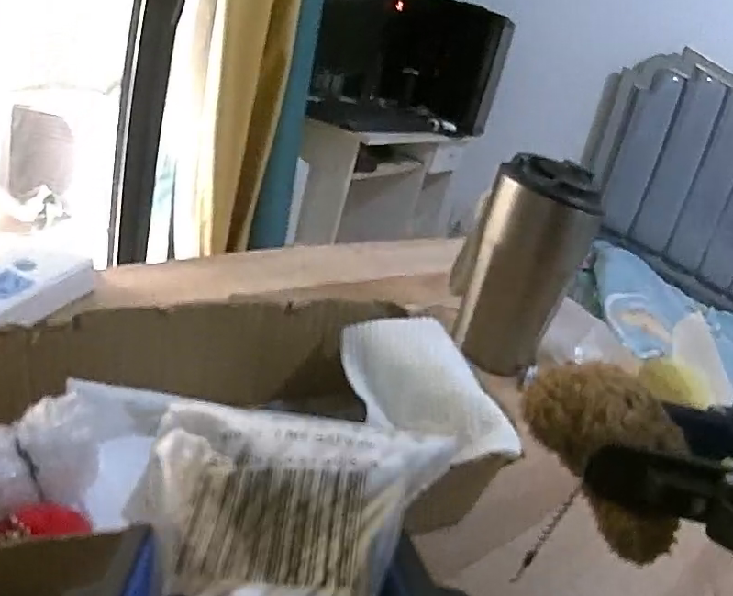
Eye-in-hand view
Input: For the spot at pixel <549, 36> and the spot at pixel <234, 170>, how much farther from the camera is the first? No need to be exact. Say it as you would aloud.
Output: Ninety centimetres.
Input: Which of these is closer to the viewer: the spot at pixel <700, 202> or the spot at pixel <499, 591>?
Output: The spot at pixel <499, 591>.
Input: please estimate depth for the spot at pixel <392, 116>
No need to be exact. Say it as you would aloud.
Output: One hundred fifty-eight centimetres.
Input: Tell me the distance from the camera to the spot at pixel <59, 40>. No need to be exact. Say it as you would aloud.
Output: One hundred thirty-five centimetres.
